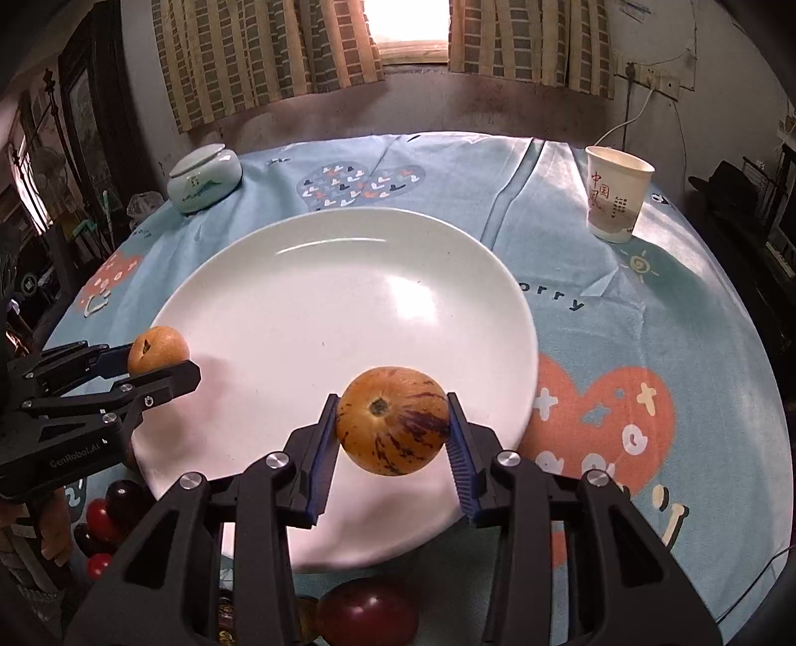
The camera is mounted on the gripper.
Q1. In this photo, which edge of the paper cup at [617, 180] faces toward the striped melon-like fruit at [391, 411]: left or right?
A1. left

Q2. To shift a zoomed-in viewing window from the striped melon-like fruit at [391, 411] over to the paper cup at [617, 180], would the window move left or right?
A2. right

